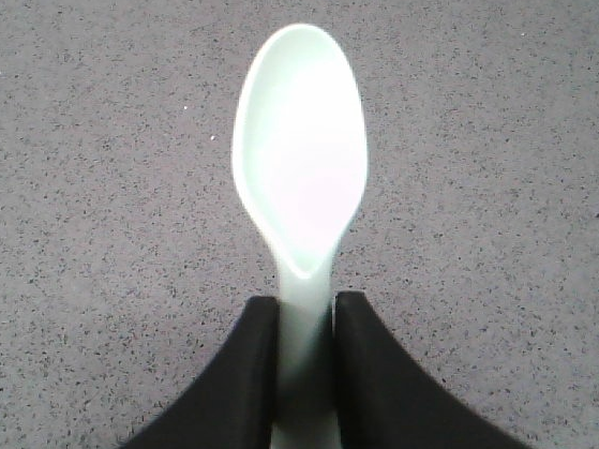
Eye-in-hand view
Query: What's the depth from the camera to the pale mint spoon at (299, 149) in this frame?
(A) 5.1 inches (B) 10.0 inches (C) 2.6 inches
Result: A
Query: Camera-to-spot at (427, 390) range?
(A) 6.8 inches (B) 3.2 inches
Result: B
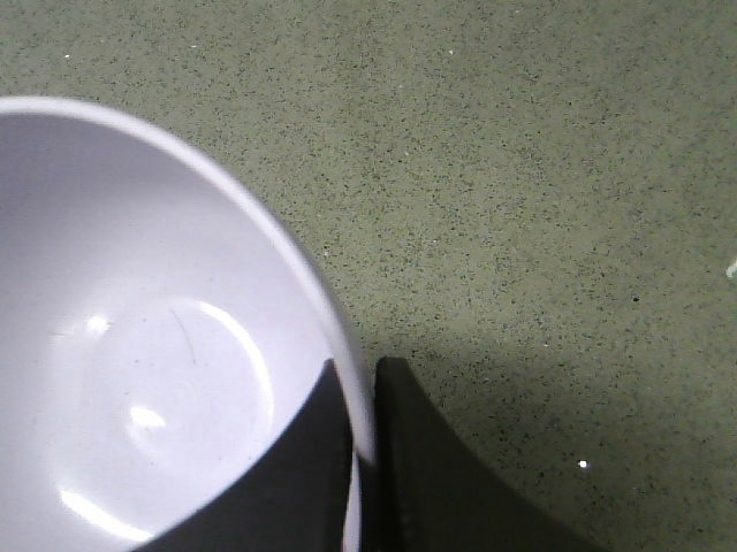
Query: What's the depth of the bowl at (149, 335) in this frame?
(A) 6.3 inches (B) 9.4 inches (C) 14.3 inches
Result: A
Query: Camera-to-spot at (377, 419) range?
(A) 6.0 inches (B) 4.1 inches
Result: B
